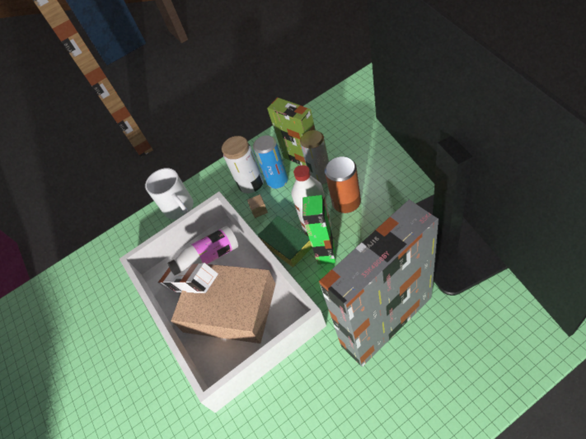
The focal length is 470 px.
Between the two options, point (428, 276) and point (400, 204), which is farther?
point (400, 204)

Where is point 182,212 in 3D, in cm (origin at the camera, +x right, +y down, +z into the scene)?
(-26.5, -1.6, 113.9)

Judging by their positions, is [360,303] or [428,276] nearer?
[360,303]

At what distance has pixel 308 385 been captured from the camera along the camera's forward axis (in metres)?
0.861

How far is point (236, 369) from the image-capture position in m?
0.827

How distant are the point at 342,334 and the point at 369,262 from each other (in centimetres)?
18.8

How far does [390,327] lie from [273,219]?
0.385m

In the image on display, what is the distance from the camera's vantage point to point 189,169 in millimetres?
2196

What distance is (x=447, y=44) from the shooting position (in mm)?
657

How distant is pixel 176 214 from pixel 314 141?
37.8 centimetres

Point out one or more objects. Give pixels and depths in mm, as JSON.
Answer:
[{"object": "box", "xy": [382, 282], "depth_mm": 685}, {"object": "sponge", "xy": [285, 240], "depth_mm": 1005}, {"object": "cube", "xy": [257, 206], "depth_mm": 1079}, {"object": "monitor", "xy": [496, 159], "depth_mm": 673}]

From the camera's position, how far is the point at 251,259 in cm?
103.8

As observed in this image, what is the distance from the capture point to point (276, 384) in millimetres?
874

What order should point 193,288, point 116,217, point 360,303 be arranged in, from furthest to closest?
point 116,217 → point 193,288 → point 360,303

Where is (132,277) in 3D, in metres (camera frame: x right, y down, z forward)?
(-0.334, 0.122, 0.984)

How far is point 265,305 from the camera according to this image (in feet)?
3.072

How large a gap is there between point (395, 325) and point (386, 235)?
0.236 metres

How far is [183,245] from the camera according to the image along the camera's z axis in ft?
3.593
